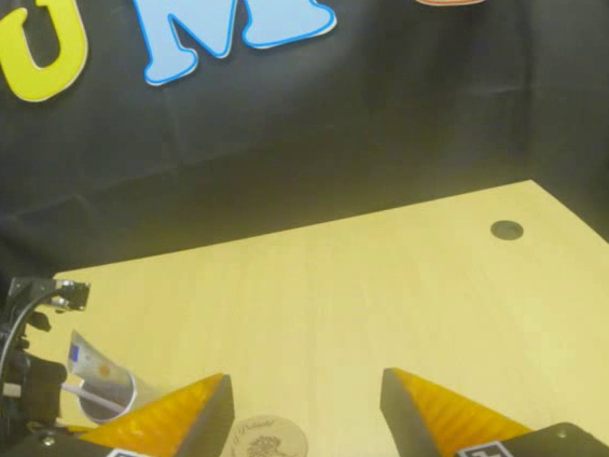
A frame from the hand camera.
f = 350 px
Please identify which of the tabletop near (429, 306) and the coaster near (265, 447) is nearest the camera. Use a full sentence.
The tabletop near (429, 306) and the coaster near (265, 447) differ in depth, and the closer of them is the coaster.

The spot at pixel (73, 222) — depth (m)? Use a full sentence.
The distance between the lens and the spot at pixel (73, 222) is 0.719 meters.

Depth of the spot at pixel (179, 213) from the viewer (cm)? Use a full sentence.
The z-distance from the camera to the spot at pixel (179, 213) is 69.7 centimeters.

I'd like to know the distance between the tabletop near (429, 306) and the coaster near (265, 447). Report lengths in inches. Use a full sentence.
The estimated distance from the coaster near (265, 447) to the tabletop near (429, 306) is 10.4 inches.

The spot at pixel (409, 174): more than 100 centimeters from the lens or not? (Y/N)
N

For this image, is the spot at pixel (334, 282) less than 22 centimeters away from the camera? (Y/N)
N

